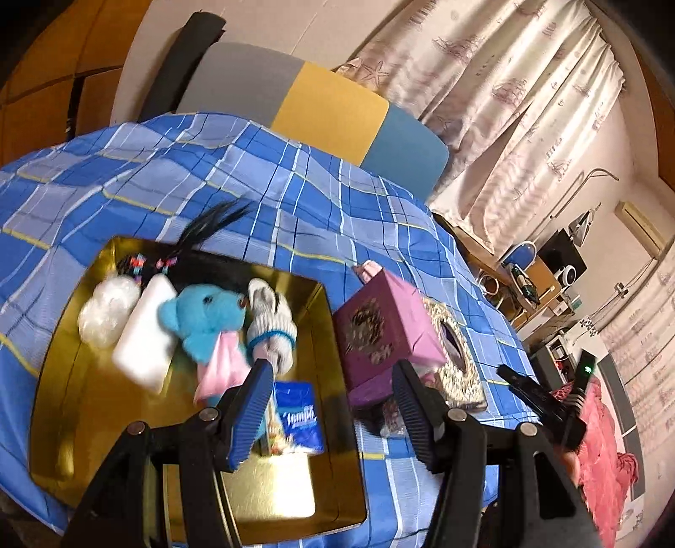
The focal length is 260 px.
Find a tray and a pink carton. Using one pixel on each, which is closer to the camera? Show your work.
Tray: pixel (284, 497), depth ~ 18.2 cm
Pink carton: pixel (383, 326), depth ~ 23.5 cm
Comparison: 18.2 < 23.5
Closer to the camera: tray
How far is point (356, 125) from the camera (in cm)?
84.7
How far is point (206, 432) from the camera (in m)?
0.067
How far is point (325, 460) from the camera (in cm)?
22.2
